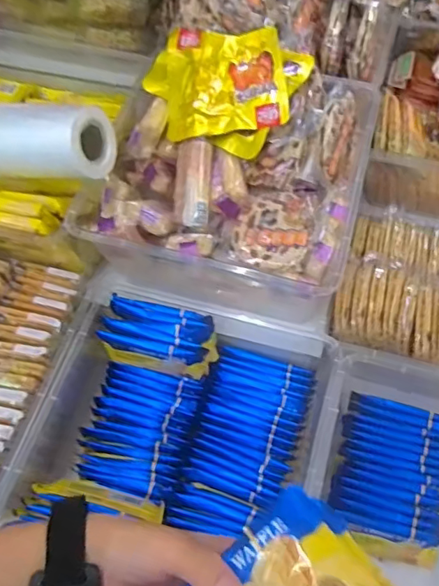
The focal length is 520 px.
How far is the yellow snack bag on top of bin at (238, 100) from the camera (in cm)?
59.2
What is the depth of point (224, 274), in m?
0.545
